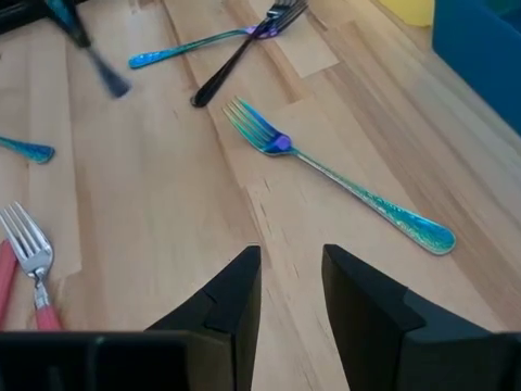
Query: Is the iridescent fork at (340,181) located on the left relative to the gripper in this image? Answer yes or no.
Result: No.
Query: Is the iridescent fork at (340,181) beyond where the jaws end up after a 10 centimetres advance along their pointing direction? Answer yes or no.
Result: Yes.
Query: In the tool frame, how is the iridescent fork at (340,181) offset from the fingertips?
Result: Right 4.8 centimetres; down 2.6 centimetres; forward 15.9 centimetres.
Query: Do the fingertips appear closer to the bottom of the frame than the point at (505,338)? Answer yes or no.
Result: No.
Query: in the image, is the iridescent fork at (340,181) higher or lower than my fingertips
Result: Higher.
